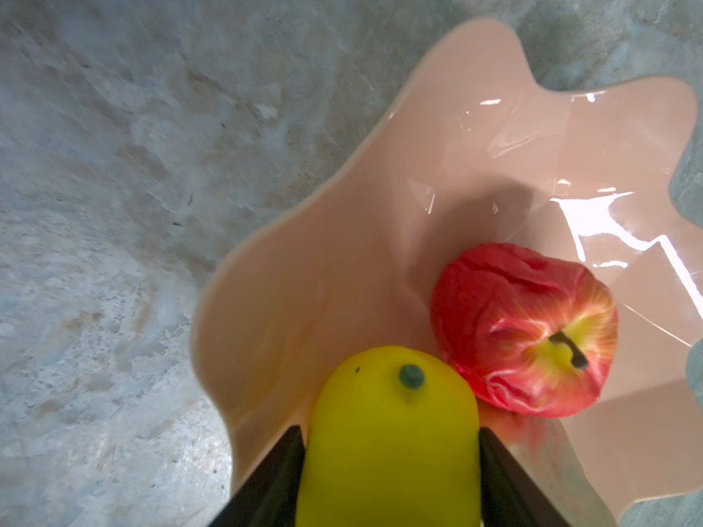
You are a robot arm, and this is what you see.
> Tell me which is farther from the gripper's fingertips, the lemon or the fruit bowl near 488,158. Return JSON.
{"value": "fruit bowl"}
> Is the red apple closer to the camera than the lemon? Answer closer if so, farther if not. Return JSON.
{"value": "farther"}
> State which way the red apple must move sideways for it to be horizontally centred in the photo. Return JSON.
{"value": "left"}
> Looking at the picture, is the red apple down or up from the lemon? Just say which. Return JSON.
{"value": "up"}
